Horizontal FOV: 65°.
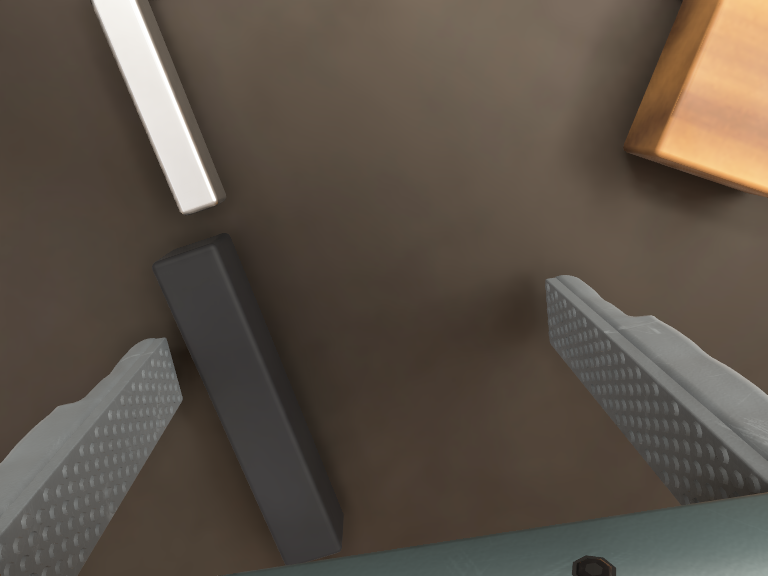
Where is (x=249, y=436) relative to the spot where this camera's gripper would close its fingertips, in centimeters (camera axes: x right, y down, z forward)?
(-3.7, 3.2, -0.4)

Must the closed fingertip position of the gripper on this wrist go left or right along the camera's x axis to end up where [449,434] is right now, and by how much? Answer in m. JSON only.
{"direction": "right", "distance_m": 0.033}

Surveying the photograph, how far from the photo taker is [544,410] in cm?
23.1

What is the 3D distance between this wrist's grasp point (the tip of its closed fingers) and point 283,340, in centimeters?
3.1

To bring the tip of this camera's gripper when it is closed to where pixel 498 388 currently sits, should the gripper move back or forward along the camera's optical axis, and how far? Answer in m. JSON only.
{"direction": "forward", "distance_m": 0.020}

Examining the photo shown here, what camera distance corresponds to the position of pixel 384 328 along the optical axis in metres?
0.219

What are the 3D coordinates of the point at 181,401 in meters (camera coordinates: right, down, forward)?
(-0.069, 0.039, 0.207)

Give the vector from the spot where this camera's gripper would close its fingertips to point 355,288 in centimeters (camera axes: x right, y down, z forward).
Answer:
(-0.2, -1.8, 0.7)

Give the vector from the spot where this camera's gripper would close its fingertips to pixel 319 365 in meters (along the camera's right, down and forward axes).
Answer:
(-0.016, 0.011, 0.015)

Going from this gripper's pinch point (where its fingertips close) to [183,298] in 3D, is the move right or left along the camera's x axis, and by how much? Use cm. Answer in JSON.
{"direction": "left", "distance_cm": 5.5}

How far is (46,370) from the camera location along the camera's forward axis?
0.720ft

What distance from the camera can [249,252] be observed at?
0.688ft

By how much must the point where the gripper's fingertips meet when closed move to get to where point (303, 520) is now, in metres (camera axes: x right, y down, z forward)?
(-0.020, 0.064, 0.006)

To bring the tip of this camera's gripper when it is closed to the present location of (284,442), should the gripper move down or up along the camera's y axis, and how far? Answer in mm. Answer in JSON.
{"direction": "down", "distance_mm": 35}

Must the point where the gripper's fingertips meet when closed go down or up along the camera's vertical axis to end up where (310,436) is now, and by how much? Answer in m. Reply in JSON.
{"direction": "down", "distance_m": 0.037}

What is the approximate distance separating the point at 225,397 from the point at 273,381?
1.7 cm

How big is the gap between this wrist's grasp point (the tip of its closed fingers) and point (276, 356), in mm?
32

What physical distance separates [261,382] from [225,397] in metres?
0.013

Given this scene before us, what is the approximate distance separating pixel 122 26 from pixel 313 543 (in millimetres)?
179

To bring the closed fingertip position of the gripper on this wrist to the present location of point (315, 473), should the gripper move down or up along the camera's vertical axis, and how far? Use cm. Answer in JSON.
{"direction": "down", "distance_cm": 4.8}
